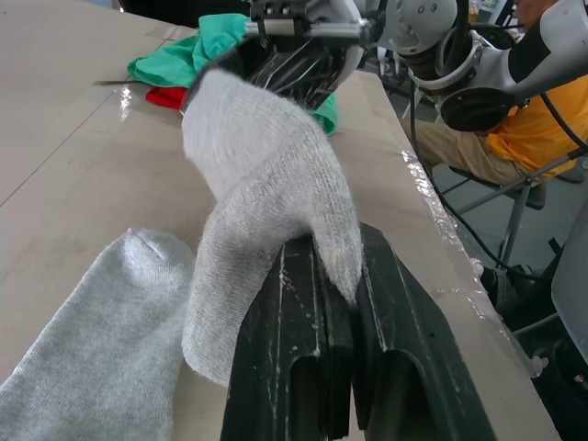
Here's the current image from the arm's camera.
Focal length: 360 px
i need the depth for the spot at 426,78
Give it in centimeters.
33.3 centimeters
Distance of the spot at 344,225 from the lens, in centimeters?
6.7 centimeters
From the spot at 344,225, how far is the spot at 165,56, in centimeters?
45.3 centimeters
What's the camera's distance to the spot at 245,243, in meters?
0.088 meters
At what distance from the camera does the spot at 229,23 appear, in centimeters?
50.8 centimeters
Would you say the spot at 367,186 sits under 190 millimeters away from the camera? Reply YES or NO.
NO
